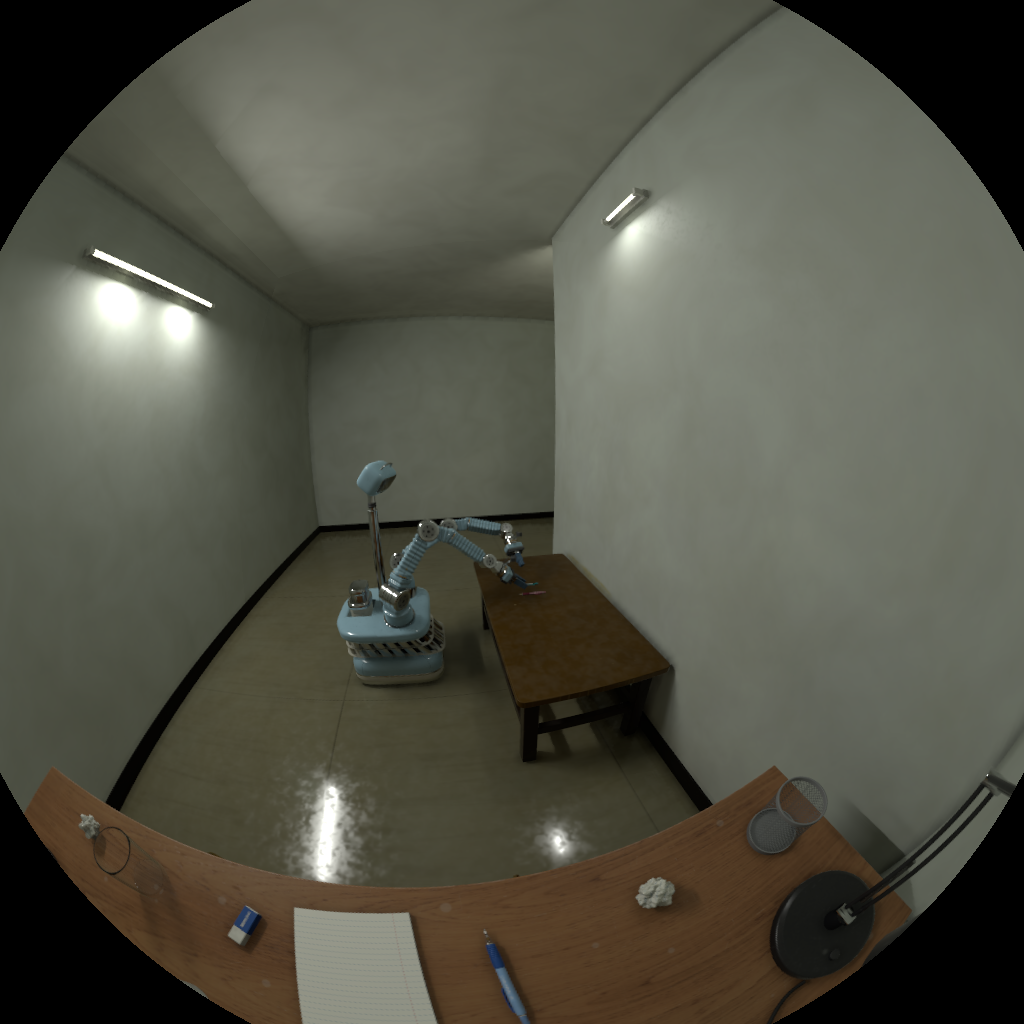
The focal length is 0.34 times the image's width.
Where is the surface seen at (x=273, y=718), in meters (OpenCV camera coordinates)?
(-1.190, 1.031, 1.221)

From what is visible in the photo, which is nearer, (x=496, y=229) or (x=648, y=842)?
(x=648, y=842)

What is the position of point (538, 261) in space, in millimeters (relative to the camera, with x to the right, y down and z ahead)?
(219, -2066, 2333)

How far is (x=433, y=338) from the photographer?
3843 mm

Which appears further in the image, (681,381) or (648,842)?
(681,381)

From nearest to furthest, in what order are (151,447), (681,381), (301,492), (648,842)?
1. (648,842)
2. (681,381)
3. (151,447)
4. (301,492)

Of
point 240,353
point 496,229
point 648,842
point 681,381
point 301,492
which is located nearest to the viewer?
point 648,842

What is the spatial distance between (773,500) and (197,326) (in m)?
3.04

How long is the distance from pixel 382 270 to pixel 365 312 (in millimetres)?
1201

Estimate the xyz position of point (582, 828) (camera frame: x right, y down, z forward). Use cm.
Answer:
(25.0, 112.1, 84.5)

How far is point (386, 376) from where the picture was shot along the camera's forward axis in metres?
3.84

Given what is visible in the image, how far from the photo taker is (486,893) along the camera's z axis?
0.759ft

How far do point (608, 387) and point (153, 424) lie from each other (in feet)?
8.05

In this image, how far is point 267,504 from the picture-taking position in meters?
2.65

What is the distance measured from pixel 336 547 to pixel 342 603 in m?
1.40

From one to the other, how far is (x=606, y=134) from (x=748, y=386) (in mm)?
1349

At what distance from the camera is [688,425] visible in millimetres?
1017

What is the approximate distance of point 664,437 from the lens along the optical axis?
115.6 cm

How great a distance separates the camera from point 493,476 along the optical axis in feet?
14.62

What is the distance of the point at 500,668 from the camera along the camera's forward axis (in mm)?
1795

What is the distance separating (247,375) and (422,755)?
301.8 cm

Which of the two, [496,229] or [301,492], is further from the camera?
[301,492]

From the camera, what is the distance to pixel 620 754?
46.20 inches
